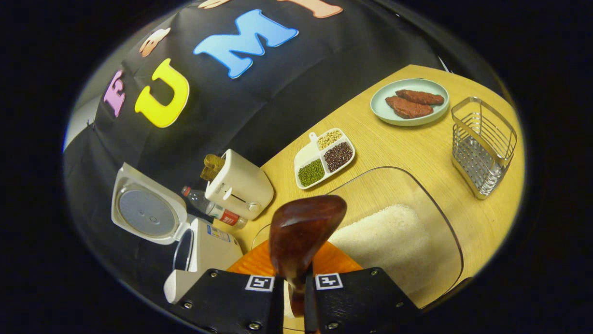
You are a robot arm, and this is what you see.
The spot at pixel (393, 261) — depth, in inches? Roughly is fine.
5 in
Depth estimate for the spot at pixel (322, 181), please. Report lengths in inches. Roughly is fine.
13 in
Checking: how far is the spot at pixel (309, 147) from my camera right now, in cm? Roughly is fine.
43 cm
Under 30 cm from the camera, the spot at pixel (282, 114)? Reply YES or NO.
NO
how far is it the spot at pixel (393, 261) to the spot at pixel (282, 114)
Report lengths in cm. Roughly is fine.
59 cm
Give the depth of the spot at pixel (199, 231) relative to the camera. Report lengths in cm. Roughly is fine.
25 cm
